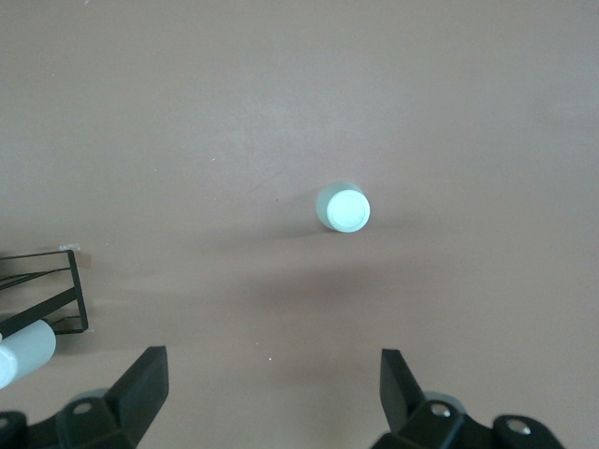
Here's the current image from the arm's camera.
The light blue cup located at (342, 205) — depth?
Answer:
Roughly 45.0 cm.
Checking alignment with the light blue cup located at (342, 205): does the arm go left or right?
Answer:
Right.
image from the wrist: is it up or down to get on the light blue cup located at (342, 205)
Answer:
Up.
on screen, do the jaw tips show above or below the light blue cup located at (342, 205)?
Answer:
Below.
